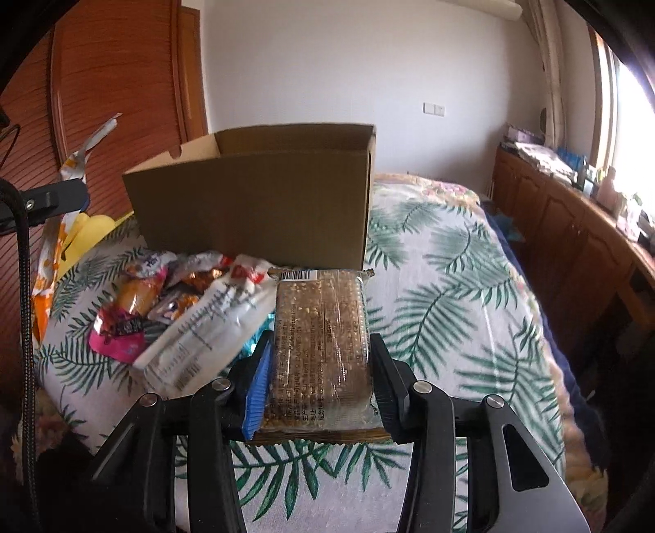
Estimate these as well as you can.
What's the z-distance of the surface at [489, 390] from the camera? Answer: ~143 millimetres
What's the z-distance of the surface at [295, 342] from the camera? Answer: ~110 millimetres
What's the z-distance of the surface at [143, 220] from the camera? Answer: ~269 millimetres
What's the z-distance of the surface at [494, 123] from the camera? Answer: ~1378 millimetres
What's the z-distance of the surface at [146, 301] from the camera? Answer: ~202 millimetres
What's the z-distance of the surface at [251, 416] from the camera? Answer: ~73 millimetres
